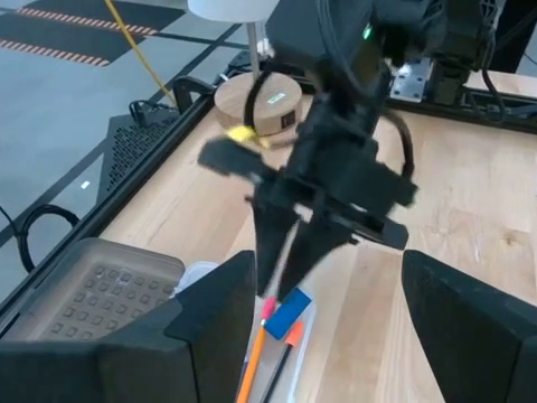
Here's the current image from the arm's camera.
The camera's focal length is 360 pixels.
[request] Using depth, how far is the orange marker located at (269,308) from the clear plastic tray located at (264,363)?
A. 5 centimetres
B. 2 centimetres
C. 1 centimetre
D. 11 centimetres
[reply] A. 5 centimetres
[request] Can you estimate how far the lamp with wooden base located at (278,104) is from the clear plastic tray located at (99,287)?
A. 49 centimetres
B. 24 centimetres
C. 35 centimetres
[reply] C. 35 centimetres
